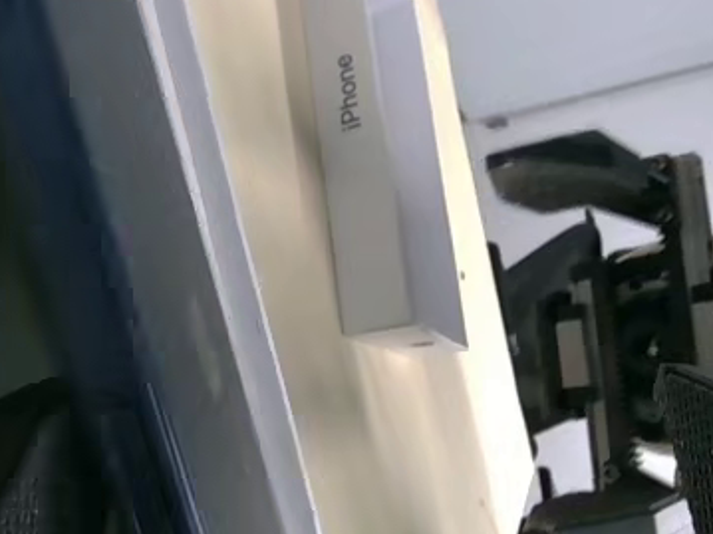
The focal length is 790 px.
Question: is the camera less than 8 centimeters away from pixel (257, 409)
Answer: Nope.

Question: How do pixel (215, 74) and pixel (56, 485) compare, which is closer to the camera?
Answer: Pixel (56, 485).

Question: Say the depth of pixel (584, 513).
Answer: 17.6 centimeters.

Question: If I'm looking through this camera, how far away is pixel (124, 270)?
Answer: 8.2 centimeters.

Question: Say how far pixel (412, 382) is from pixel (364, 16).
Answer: 16.2 centimeters.

